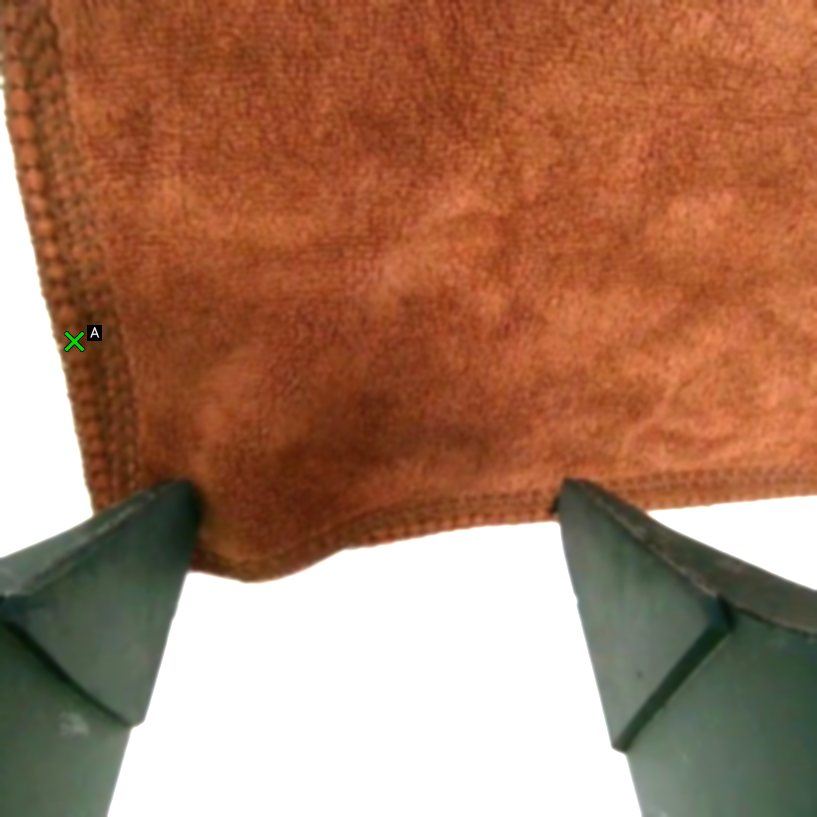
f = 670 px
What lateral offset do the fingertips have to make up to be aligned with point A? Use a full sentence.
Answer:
The arm's lateral step to align the jaws with point A is 6 centimetres left.
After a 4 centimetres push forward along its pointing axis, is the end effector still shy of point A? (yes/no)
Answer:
no
